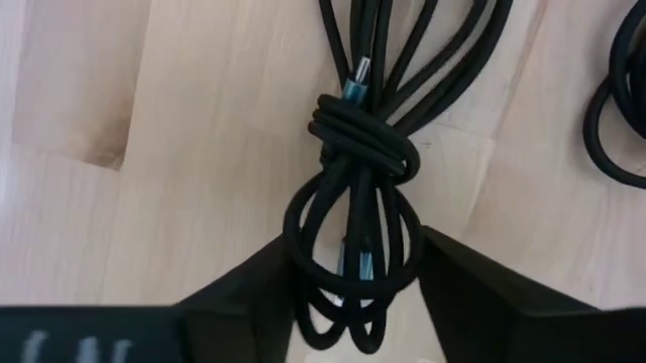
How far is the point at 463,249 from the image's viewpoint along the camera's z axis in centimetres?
8.5

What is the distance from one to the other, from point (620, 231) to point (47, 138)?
21.9 centimetres

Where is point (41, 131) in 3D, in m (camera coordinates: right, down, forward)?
(-0.106, -0.019, 0.122)

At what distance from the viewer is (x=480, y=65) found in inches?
4.32

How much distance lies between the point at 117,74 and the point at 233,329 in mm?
111

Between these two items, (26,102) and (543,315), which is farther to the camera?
(26,102)

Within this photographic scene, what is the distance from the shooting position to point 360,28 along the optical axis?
10.2 cm

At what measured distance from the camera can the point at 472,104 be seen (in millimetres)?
117

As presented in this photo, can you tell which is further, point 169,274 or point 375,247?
point 169,274

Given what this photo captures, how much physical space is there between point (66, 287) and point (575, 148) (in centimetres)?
20.4

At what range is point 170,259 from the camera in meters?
0.128

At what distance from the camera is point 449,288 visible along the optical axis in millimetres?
80

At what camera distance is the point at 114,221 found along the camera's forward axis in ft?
0.415

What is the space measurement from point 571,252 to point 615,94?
5.9cm

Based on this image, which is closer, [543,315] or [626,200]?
[543,315]

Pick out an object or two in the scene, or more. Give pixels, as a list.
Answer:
- black USB-C cable (355, 151)

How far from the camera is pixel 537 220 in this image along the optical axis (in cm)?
12.2

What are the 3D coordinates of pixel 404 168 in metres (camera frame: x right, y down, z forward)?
(0.023, -0.004, 0.093)
